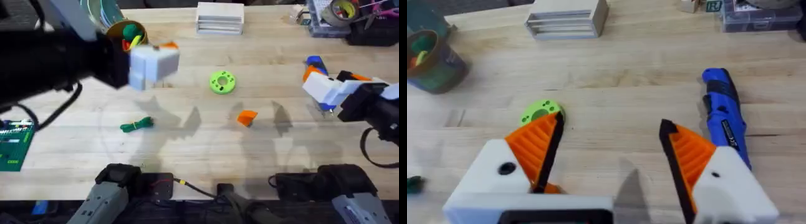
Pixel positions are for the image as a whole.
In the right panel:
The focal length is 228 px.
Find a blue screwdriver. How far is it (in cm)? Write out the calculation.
Location: (725, 115)
Edges: (707, 124), (741, 115)
Size in the image = √((741 − 707)² + (124 − 115)²) = 35 px
True size ≈ 5.2 cm
Distance = focal length × true size / size in the image = 228 × 5.2 / 35 = 33.9 cm
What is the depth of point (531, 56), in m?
0.574
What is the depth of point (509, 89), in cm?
53.6
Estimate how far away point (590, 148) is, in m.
0.417
